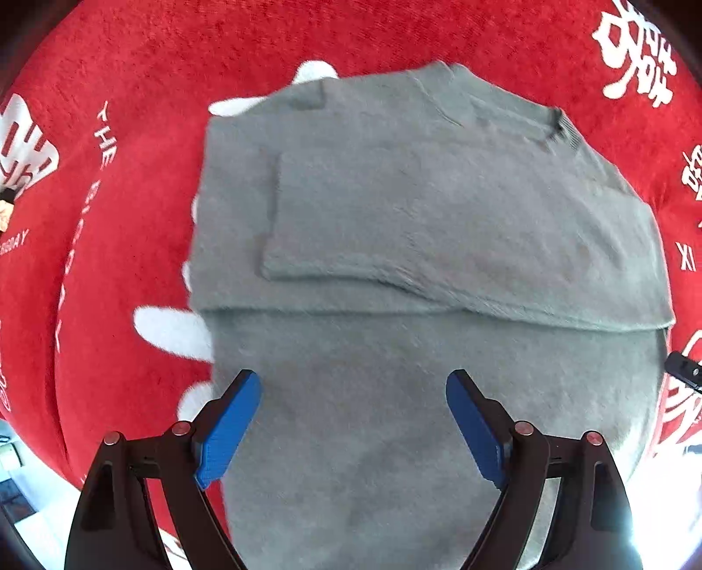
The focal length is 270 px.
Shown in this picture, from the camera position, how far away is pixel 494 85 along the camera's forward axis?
0.163 metres

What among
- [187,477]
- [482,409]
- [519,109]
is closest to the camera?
[187,477]

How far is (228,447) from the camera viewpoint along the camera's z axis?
7.6 centimetres

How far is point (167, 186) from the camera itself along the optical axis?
16.8 cm

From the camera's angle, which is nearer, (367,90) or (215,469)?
(215,469)

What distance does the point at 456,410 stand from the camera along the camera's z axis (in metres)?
0.095

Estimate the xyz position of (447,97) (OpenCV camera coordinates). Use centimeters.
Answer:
(7.6, -15.6, 16.0)

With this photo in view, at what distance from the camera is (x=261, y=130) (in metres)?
0.157

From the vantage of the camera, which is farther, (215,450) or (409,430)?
(409,430)

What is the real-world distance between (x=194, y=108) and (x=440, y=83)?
0.221 metres

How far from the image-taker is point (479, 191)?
0.143 metres

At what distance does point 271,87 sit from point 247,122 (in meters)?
0.063

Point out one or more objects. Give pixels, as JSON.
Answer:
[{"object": "red cloth", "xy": [145, 66]}, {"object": "grey knit sweater", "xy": [439, 211]}]

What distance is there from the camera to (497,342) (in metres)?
0.128

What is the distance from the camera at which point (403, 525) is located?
105 mm

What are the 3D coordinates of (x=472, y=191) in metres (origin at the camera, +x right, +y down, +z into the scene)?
(0.074, -0.063, 0.143)

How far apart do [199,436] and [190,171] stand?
7.63 inches
